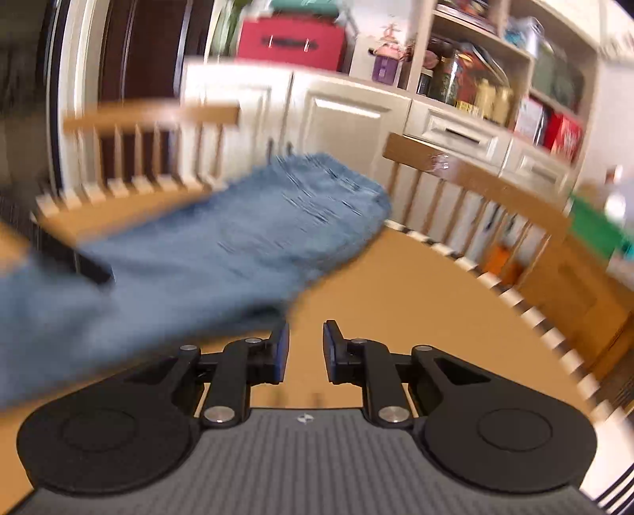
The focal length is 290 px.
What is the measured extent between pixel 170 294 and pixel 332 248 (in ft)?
0.58

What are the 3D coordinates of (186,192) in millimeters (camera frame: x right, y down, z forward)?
(-210, -119, 480)

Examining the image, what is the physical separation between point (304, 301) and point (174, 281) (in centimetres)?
13.4

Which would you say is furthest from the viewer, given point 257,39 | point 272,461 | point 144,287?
point 257,39

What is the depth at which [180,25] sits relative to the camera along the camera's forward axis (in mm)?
1178

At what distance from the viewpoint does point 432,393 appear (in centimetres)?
6.8

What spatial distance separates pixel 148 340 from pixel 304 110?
1.00 metres

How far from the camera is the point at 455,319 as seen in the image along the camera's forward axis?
1.057 feet

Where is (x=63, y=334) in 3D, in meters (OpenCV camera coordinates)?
(-0.189, 0.058, 0.167)

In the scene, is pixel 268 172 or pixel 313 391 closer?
pixel 313 391

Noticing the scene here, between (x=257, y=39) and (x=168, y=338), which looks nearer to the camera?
(x=168, y=338)

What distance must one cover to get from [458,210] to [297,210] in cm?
47.1

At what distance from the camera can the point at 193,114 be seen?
601 millimetres

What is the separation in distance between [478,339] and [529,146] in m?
1.07

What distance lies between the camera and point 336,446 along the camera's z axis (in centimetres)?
4.8

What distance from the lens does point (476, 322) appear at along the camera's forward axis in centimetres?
32.2

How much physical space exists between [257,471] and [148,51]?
2.03 meters

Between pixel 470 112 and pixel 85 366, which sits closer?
pixel 85 366

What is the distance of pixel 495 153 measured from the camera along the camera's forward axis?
94.5 cm

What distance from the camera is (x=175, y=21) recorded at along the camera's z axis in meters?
1.16

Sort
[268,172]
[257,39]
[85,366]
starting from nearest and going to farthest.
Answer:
[85,366]
[268,172]
[257,39]

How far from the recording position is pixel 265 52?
905mm

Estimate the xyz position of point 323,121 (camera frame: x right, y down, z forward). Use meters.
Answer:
(0.060, -0.511, 1.003)
